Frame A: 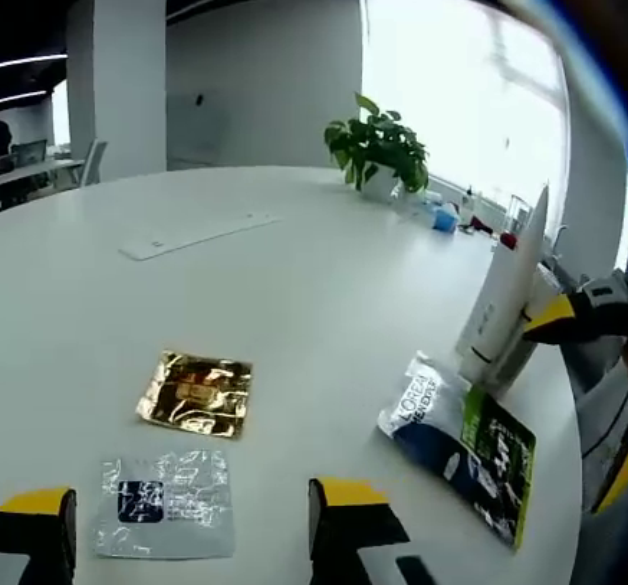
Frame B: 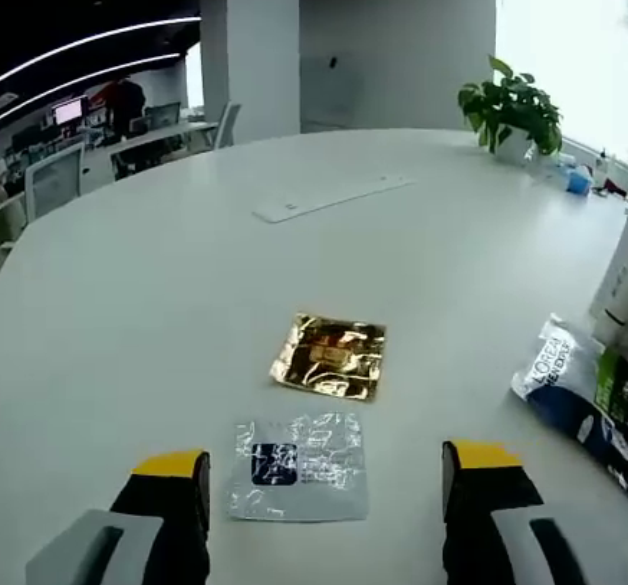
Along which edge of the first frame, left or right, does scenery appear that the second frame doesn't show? Right
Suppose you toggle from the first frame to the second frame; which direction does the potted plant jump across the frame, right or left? Right
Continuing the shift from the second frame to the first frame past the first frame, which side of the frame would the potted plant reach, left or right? Left
